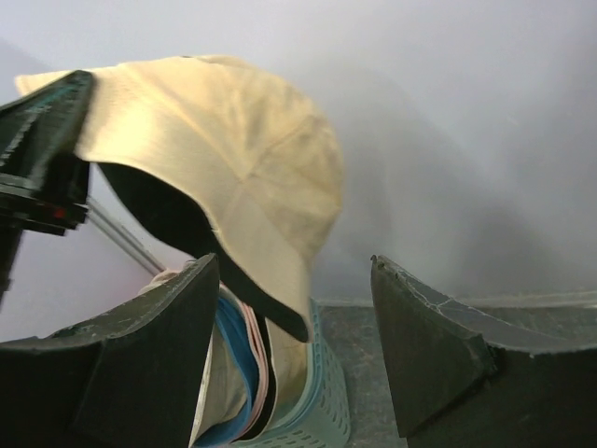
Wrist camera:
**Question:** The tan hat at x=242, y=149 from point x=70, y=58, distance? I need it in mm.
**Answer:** Around 422 mm

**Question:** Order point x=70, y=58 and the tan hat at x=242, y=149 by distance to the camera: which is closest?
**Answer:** The tan hat at x=242, y=149

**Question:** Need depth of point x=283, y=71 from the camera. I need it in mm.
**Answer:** Around 403 mm

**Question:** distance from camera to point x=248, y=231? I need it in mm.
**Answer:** Around 237 mm

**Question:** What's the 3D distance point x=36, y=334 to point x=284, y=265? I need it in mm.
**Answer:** Around 691 mm

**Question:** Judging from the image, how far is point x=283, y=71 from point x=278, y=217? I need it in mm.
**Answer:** Around 215 mm

